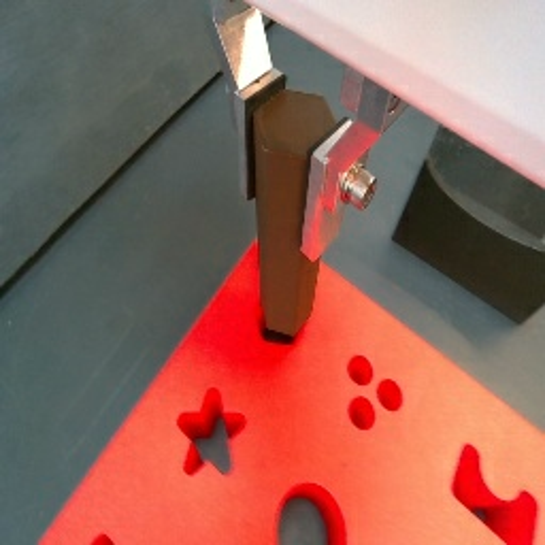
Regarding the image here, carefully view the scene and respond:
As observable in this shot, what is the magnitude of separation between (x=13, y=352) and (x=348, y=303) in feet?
0.835

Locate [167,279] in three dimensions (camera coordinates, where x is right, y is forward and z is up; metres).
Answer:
(-0.085, 0.287, -0.003)

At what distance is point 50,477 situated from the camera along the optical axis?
22.0cm

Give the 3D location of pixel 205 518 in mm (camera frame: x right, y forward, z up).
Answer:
(-31, 171, -95)

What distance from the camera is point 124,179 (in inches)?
13.11

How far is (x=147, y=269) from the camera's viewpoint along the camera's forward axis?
0.290m

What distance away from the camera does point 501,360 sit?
26.4 cm

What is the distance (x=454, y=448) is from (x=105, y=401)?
0.232m

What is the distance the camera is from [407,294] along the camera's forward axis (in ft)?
0.942

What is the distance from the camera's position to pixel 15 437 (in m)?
0.230

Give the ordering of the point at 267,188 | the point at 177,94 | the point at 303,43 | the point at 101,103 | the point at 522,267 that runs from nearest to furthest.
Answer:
the point at 267,188 < the point at 522,267 < the point at 101,103 < the point at 177,94 < the point at 303,43

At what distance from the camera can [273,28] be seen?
1.497 feet

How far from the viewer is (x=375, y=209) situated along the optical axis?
1.070ft

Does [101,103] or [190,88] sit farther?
[190,88]

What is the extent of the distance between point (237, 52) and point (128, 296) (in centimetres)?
20.4

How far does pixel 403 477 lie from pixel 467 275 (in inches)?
6.42

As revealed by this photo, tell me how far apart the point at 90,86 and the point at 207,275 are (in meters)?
0.177

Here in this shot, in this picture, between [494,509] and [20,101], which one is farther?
[20,101]

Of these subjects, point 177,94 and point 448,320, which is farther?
point 177,94

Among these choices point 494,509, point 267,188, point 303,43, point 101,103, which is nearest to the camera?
point 267,188

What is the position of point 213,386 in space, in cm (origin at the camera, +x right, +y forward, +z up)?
(-3.1, 20.0, -5.0)

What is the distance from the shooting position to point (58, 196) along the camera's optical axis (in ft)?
0.974

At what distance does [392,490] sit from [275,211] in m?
0.132
